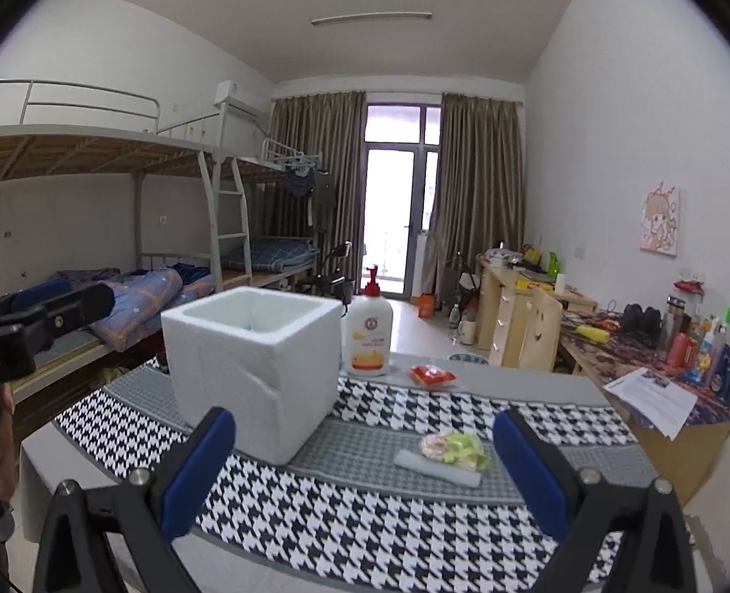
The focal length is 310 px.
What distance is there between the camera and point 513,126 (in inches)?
123.38

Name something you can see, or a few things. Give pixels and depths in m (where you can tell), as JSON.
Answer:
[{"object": "red snack packet", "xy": [432, 375], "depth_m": 0.518}, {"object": "clear wrapper", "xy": [452, 452]}, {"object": "lotion pump bottle", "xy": [368, 338], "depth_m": 0.530}]

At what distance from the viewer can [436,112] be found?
11.479 ft

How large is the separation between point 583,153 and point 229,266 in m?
3.43

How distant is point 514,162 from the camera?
10.592 ft

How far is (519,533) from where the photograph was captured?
220mm

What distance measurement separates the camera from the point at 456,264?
3.49 metres

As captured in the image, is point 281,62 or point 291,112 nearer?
point 281,62

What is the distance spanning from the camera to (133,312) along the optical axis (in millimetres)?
1183

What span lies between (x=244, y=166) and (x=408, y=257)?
232.2 centimetres

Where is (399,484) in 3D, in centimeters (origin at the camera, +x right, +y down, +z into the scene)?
(4.0, 21.2, 30.3)

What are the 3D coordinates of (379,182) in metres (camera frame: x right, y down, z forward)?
(0.191, -1.494, 3.878)

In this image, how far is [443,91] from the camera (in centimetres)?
327.6

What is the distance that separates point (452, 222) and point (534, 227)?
100.4cm

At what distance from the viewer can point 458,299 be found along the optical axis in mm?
3198

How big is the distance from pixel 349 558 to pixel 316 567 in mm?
32

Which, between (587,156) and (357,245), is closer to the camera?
(587,156)

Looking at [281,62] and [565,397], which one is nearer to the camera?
[565,397]
